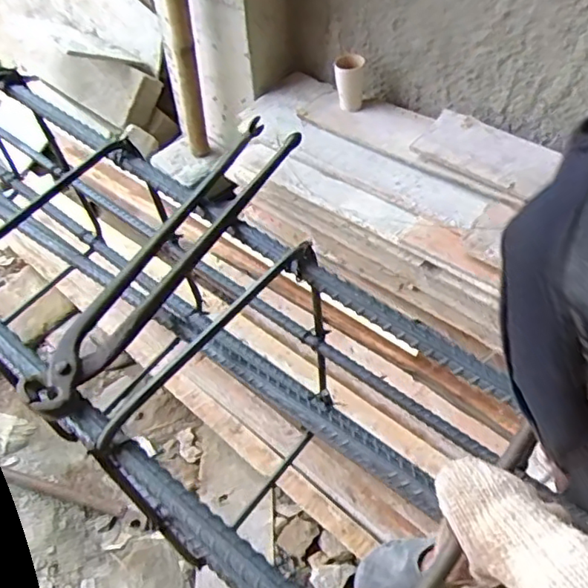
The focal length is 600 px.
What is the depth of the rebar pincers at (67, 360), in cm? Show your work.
Opposite edges: (291, 134), (40, 414)
Real size ≈ 23.1 cm
Size in the image = √((291 − 40)² + (414 − 134)²) = 376 px
Depth = focal length × real size / size in the image = 600 × 23.1 / 376 = 36.9 cm
